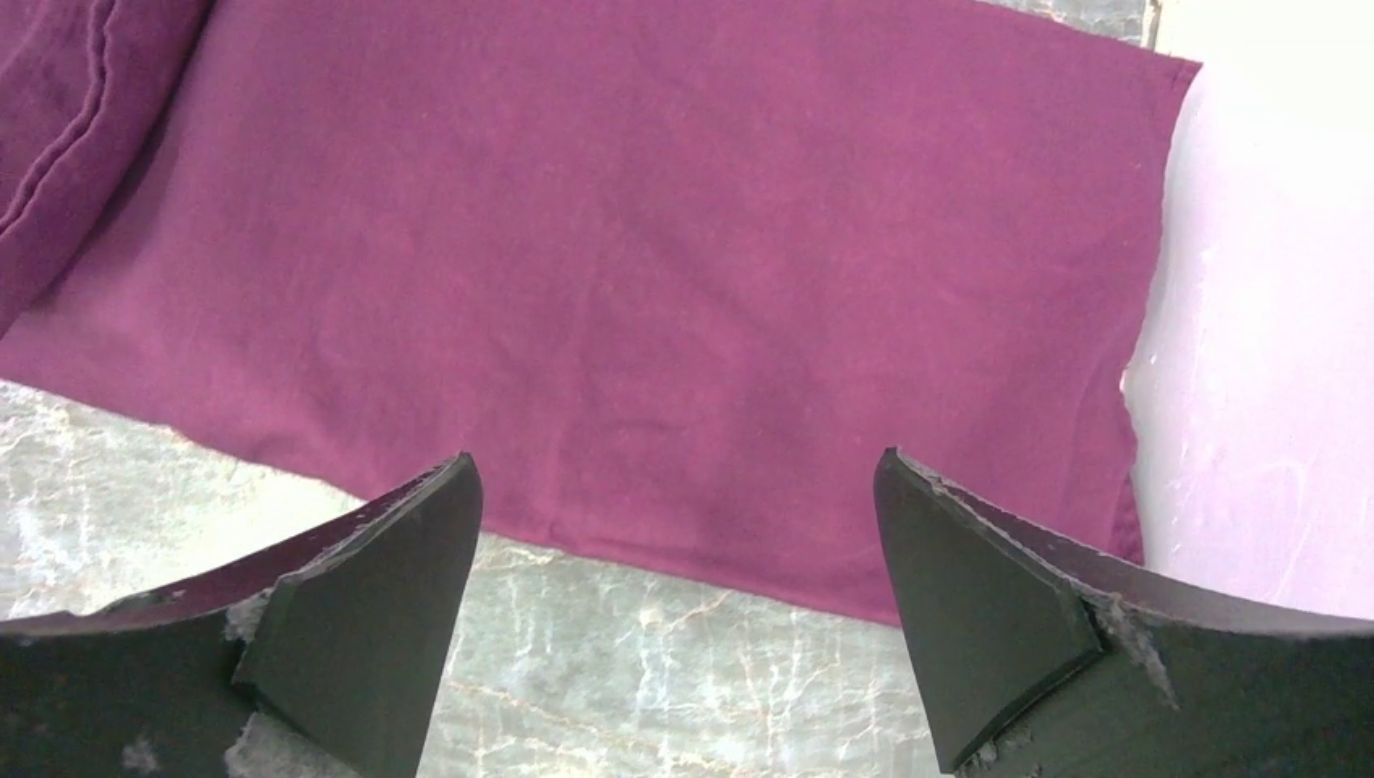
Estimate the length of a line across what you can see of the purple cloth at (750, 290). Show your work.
Actual span ≈ 43.9 cm
Endpoints: (107, 217), (1136, 335)
Apparent span = sqrt((1136 - 107)^2 + (335 - 217)^2) = 1036 px
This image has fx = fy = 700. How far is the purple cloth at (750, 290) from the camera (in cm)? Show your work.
Distance = focal length * actual span / apparent span = 700 * 43.9 / 1036 = 29.7 cm
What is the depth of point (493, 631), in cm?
28.6
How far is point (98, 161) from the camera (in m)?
0.235
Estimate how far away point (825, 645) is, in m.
0.300
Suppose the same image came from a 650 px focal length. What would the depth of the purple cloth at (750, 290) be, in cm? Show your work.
Distance = focal length * actual span / apparent span = 650 * 43.9 / 1036 = 27.5 cm
